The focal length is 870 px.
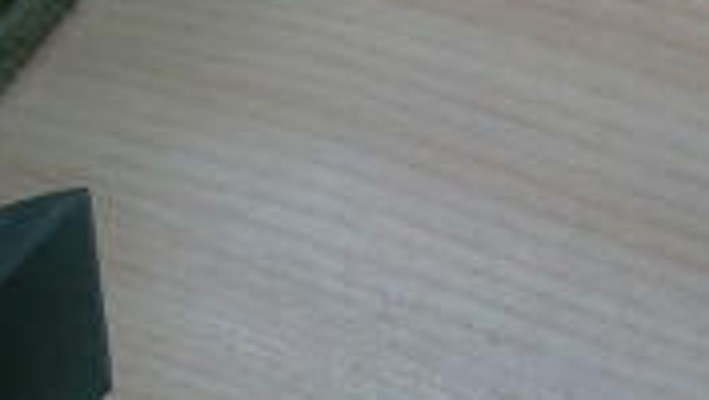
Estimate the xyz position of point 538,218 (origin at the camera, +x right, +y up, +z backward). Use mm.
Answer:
(33, -3, -155)

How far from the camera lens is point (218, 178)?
0.536ft

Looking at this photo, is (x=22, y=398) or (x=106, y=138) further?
(x=106, y=138)

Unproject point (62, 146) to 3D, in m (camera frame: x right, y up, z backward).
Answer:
(-0.055, 0.010, -0.169)

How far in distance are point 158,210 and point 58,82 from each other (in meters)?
0.04

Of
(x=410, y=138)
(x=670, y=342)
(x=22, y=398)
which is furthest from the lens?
(x=410, y=138)

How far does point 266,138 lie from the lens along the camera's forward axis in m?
0.17

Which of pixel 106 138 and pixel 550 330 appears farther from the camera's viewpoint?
pixel 106 138

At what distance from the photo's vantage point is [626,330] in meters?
0.14

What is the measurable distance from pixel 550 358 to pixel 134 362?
69 mm

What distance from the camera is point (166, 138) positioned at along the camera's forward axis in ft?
0.55

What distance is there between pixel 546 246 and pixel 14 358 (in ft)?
0.32

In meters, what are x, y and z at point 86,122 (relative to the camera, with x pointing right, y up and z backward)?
(-0.051, 0.015, -0.171)

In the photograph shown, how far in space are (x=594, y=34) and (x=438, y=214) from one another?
52mm

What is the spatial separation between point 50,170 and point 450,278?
0.253 feet

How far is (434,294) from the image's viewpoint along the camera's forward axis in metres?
0.15

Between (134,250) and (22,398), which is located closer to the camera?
(22,398)

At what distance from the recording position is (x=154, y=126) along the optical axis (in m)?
0.17

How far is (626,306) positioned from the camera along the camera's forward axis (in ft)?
0.48

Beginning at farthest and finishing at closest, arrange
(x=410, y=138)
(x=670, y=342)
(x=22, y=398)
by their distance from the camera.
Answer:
(x=410, y=138) → (x=670, y=342) → (x=22, y=398)

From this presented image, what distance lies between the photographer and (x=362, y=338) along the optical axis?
0.483 ft

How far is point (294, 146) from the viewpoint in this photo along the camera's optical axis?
16.5 centimetres

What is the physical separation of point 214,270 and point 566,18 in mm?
86
